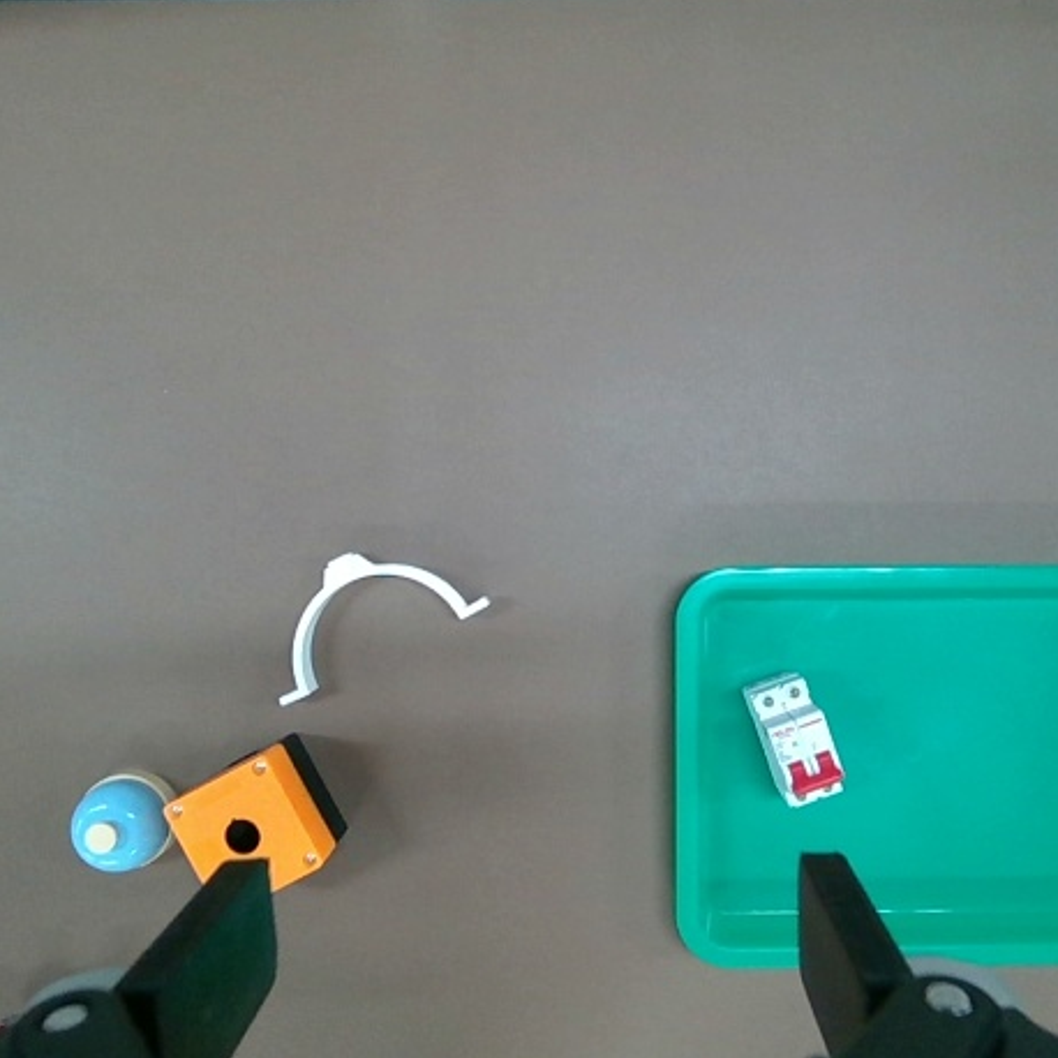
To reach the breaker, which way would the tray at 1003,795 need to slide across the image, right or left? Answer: Left.
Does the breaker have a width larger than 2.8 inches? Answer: No.
